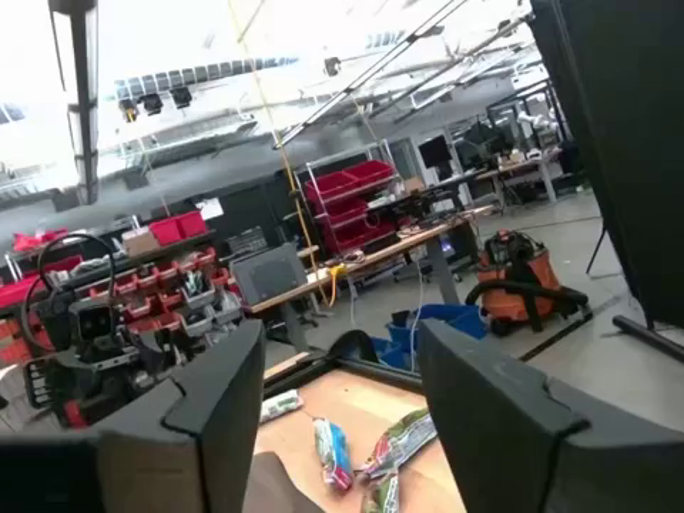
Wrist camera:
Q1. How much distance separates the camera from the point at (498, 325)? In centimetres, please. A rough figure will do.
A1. 297

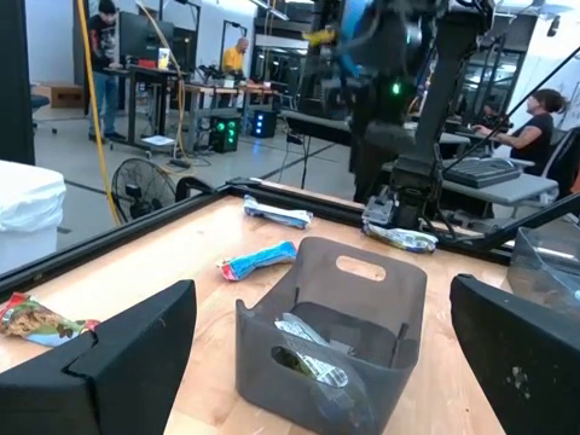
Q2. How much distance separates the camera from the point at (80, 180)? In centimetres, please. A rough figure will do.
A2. 317

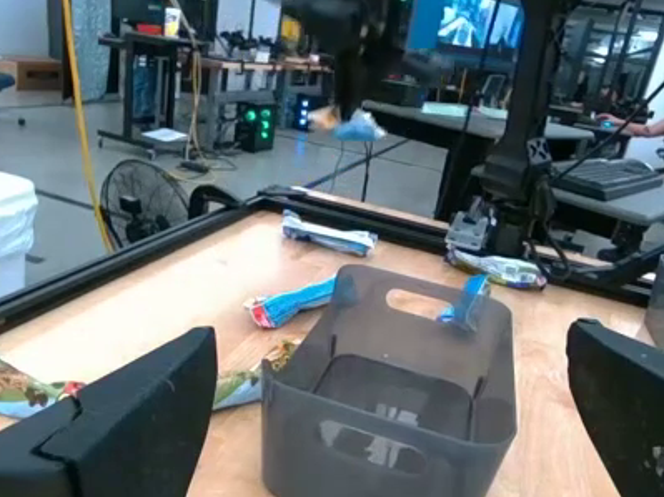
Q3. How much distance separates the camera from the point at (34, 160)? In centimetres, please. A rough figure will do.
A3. 360

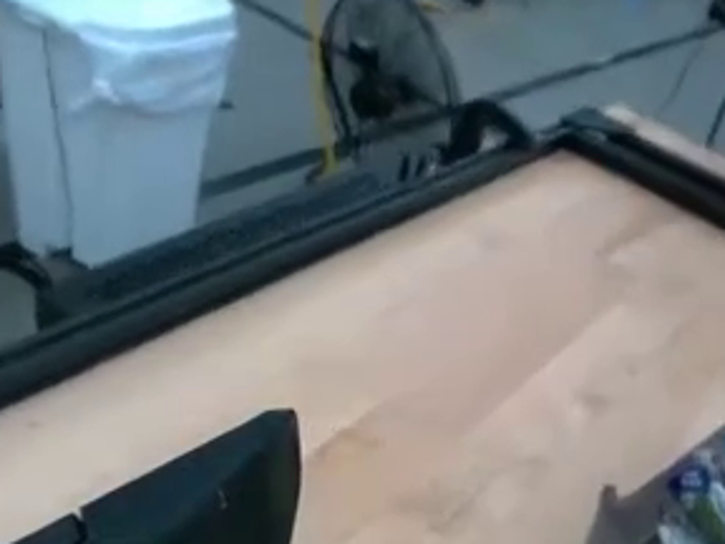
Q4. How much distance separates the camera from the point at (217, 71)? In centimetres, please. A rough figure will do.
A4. 162

